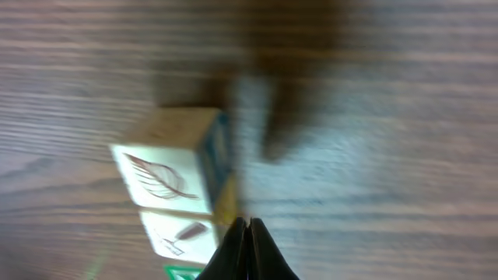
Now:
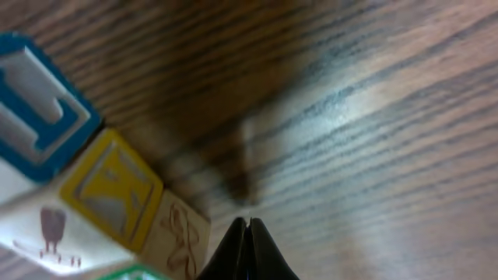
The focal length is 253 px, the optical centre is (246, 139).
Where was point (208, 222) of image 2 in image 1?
hidden
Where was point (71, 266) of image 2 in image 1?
[173, 254]
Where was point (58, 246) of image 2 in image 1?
[177, 242]
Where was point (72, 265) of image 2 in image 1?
[174, 254]
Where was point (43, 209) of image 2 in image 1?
[196, 224]
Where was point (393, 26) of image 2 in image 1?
[432, 198]
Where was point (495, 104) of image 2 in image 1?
[468, 259]
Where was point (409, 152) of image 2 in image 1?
[404, 262]
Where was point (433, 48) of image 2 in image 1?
[448, 217]
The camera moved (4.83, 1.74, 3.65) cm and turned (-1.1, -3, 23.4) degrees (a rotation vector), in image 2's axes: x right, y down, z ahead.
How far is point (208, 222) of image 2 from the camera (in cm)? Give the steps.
In image 1: hidden, so can't triangulate
Depth by eye ≈ 11.0 cm
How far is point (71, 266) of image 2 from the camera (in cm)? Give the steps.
In image 1: (173, 254)
Lens distortion: small
Corrected for the turn = (173, 254) rotated by (1.1, 3, -23.4) degrees = (237, 264)
Disparity in x = 237 - 71 = 166 px
Pixels from centre = 237 - 246 = -9 px
Depth = (focal length · move right - pixels from centre · move ahead) / disparity = (253 · 4.83 - (-9) · 3.65) / 166 = (1221.99 - (-32.85)) / 166 = 1254.84 / 166 = 7.6 cm
